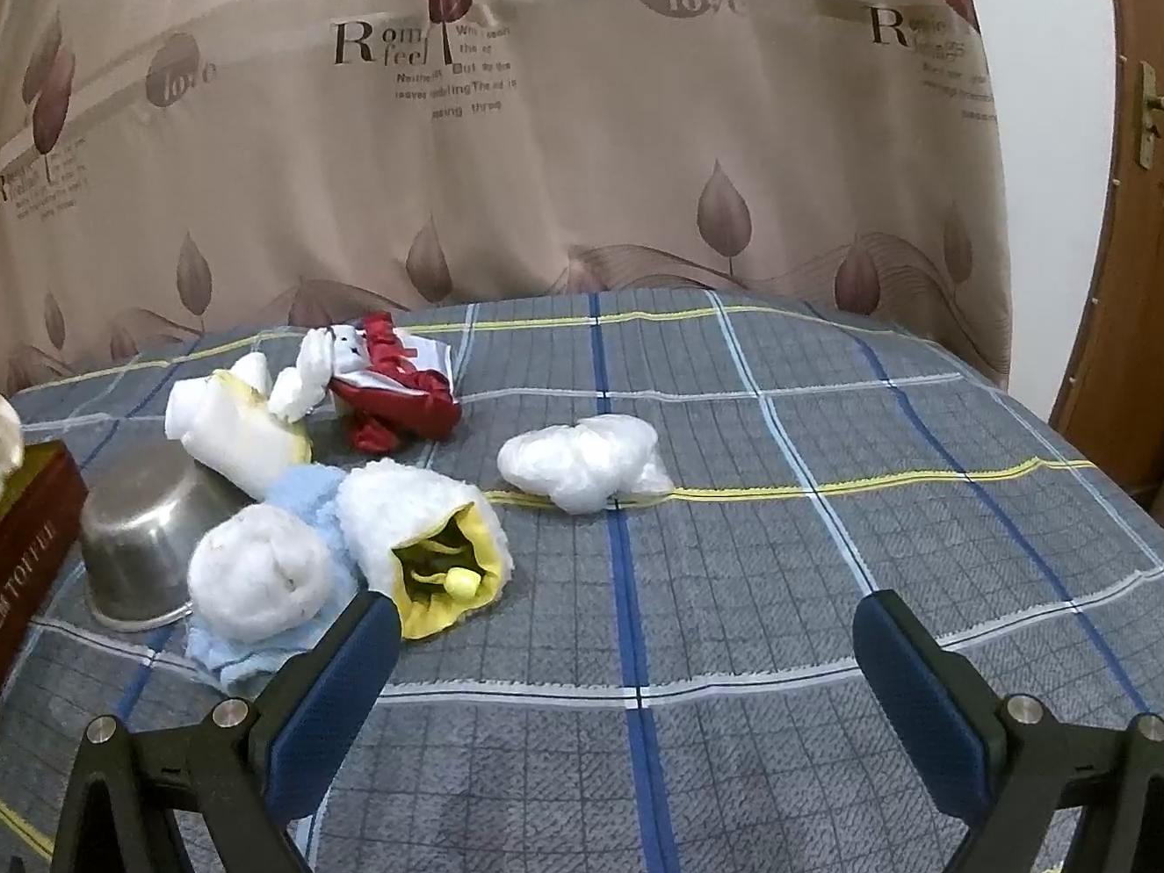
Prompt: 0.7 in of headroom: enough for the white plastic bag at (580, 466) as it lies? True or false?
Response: false

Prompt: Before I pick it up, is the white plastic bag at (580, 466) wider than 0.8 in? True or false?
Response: true

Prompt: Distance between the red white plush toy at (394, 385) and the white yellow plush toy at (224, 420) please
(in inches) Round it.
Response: 4 in or so.

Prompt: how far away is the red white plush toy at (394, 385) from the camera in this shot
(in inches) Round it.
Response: That's 10 in.

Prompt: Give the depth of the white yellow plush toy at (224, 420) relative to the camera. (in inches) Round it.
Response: About 8 in from the camera.

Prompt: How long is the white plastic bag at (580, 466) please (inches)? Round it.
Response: It's about 3 in long.

